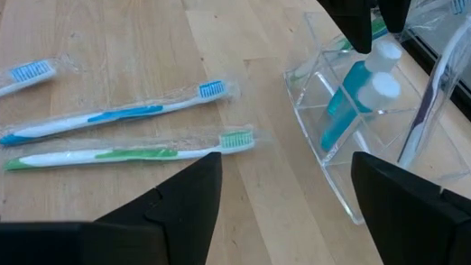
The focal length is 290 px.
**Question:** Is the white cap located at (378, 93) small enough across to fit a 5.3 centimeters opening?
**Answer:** yes

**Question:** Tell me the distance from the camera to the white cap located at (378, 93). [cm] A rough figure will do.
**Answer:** 22

